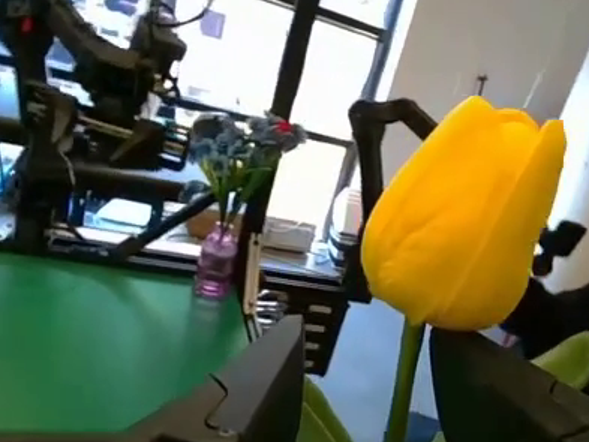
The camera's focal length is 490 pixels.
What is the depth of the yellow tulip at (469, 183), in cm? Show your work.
Real size ≈ 4.4 cm
Opposite edges: (425, 322), (493, 108)
Size in the image = √((493 − 425)² + (322 − 108)²) = 225 px
Distance = focal length × real size ÷ size in the image = 490 × 4.4 ÷ 225 = 9.6 cm
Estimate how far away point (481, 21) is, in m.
3.153
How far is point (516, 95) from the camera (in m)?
3.312
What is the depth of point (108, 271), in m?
0.845
